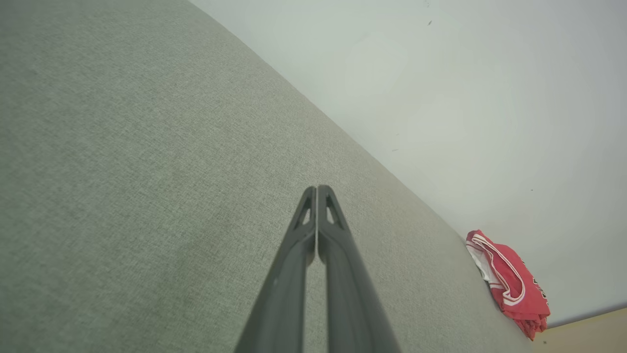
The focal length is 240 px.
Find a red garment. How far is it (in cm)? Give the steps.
Position in the image: (519, 295)
Edge pixels: (474, 231), (542, 331)
Apparent size = √((542 - 474)² + (331 - 231)²) = 121 px
Actual size ≈ 25.6 cm
Depth = focal length × actual size / apparent size = 240 × 25.6 / 121 = 50.8 cm
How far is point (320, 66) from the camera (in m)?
0.558
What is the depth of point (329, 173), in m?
0.312
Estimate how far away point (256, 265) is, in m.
0.185
